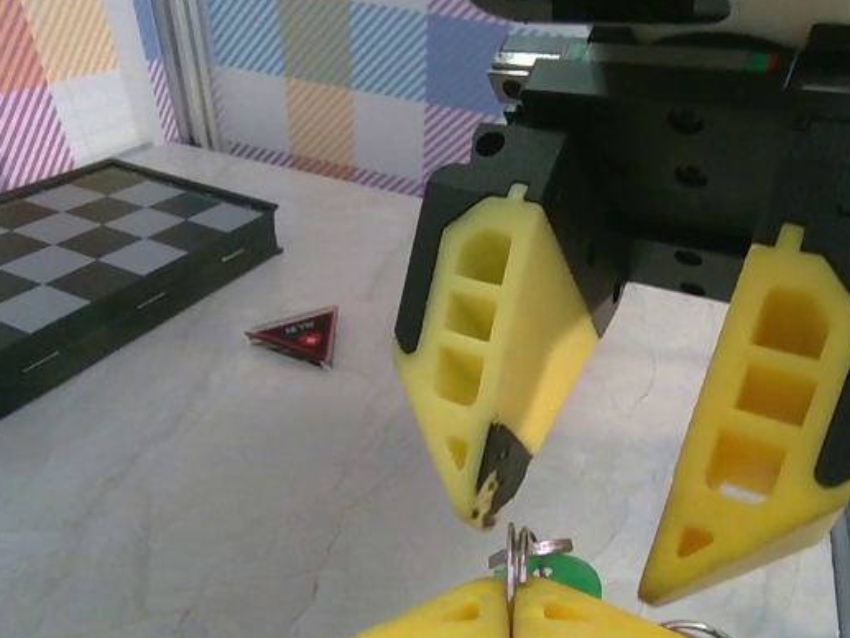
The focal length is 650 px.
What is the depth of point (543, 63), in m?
0.130
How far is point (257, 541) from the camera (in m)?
0.312
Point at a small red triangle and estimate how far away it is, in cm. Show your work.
Location: (306, 336)
Opposite edges: (254, 328), (334, 337)
Apparent size = sqrt((334 - 254)^2 + (337 - 328)^2) = 81 px
Real size: about 5.5 cm
Depth = focal length * real size / apparent size = 650 * 5.5 / 81 = 44.1 cm
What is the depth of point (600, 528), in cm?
34.0
